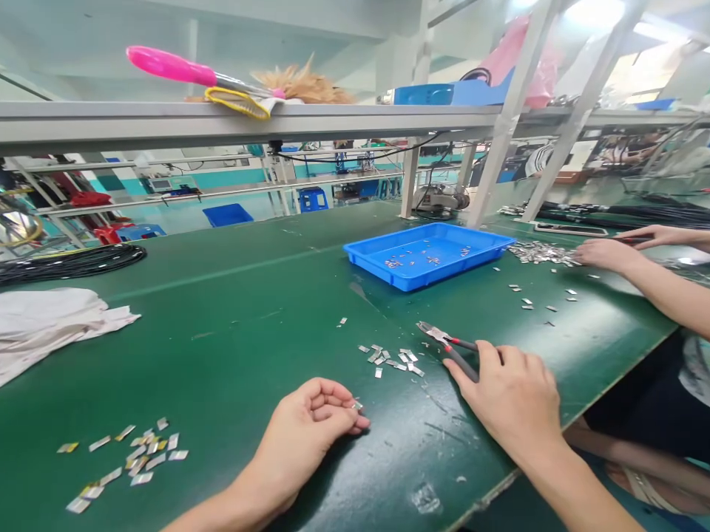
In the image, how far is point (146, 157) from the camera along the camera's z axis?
217.9 cm

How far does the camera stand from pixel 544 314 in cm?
42.4

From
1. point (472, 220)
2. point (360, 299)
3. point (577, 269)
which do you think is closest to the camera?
point (360, 299)

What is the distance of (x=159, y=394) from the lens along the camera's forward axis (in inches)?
11.65

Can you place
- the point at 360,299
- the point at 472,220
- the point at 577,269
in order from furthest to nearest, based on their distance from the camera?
the point at 472,220
the point at 577,269
the point at 360,299

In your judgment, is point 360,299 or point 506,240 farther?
point 506,240

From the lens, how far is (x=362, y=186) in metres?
4.382

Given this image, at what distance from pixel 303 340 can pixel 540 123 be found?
1.007 meters

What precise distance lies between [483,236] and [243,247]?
75.8 cm

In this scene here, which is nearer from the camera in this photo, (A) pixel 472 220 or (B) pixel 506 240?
(B) pixel 506 240

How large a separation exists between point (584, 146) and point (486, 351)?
6.817 feet

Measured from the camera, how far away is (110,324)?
1.309ft

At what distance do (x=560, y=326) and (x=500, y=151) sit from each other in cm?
57.1

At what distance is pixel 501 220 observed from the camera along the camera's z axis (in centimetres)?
94.9

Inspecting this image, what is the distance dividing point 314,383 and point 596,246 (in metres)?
0.641

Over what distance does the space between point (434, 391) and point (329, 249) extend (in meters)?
0.543

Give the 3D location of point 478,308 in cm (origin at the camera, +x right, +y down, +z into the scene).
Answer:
(22.3, 10.2, 44.0)

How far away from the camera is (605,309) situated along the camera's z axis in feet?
1.432

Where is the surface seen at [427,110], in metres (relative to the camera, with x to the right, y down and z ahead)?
(0.153, -0.445, 0.505)

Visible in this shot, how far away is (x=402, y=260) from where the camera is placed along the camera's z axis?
62.7 cm

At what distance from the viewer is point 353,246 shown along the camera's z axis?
618 mm

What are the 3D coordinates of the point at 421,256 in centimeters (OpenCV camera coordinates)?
(18.0, -3.7, 65.2)
